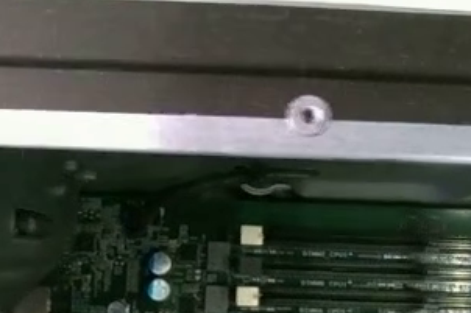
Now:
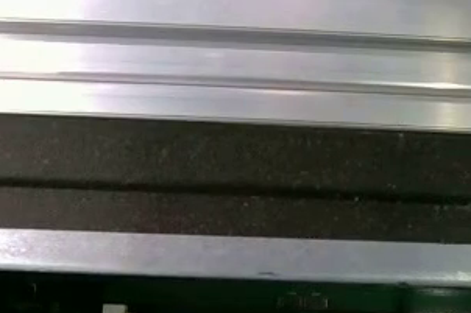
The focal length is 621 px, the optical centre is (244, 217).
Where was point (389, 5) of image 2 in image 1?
out of view
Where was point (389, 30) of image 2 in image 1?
out of view
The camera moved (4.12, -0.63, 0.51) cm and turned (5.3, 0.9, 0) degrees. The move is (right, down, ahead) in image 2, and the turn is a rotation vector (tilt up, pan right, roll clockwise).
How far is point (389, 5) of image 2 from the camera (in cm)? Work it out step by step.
Same point in image 1: out of view, so can't triangulate
Depth ≈ 26.5 cm
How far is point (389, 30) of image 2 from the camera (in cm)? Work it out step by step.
Same point in image 1: out of view, so can't triangulate
Depth ≈ 26.3 cm
